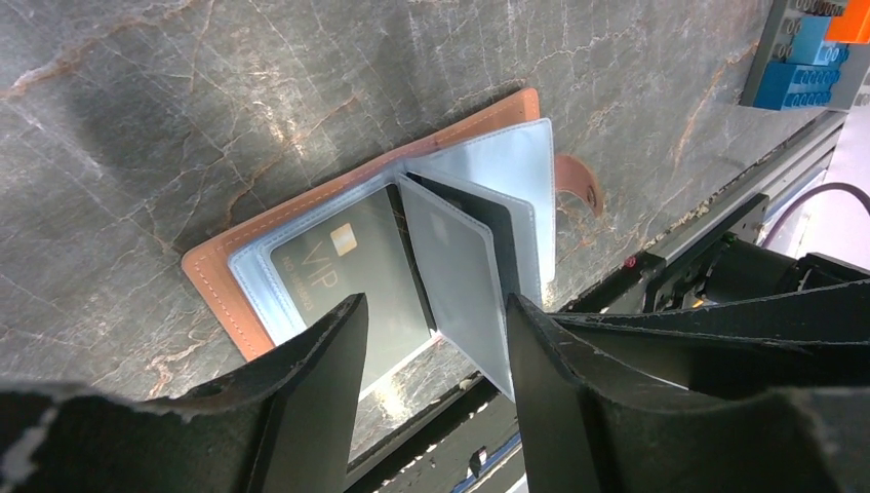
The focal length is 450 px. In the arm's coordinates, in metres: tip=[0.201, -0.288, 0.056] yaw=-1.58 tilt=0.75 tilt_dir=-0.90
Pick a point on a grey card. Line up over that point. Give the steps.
Grey card: at (354, 269)
Going straight down, the gripper lands at: (379, 261)
Offset right in the picture ≈ -0.010 m
Offset up in the picture ≈ -0.001 m
Picture right, in the arm's axes = (cos(yaw), sin(yaw)) = (cos(-1.58), sin(-1.58)) = (-0.009, -1.000)
Picture up, in the arm's axes = (-sin(yaw), cos(yaw)) = (1.000, -0.009)
Move = offset right * picture right + offset up * picture up = -0.010 * (-0.009, -1.000) + (-0.001) * (1.000, -0.009) = (-0.001, 0.010) m
Goal = tip + move = (0.201, -0.288) + (-0.001, 0.010) = (0.200, -0.278) m
Length of the move = sqrt((-0.001)^2 + 0.010^2) = 0.010 m
Already lined up (within 0.02 m)? 0.010 < 0.02, so yes
